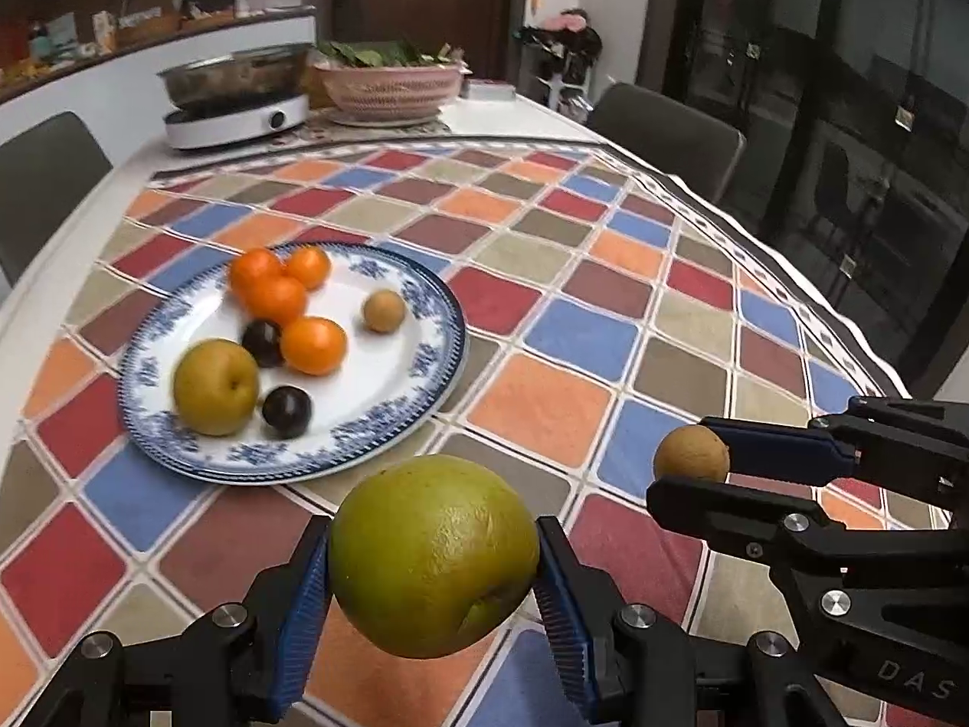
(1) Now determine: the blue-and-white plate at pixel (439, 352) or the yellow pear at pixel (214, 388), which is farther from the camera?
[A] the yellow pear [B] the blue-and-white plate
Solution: B
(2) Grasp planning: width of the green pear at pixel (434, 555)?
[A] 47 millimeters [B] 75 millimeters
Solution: A
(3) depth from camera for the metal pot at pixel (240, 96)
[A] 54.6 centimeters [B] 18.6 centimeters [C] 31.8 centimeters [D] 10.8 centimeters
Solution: A
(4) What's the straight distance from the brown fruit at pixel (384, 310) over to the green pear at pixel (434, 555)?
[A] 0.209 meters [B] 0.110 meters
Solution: A
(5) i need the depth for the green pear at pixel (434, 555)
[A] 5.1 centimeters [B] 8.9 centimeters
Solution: B
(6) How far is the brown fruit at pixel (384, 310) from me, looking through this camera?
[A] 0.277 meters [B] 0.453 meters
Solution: A
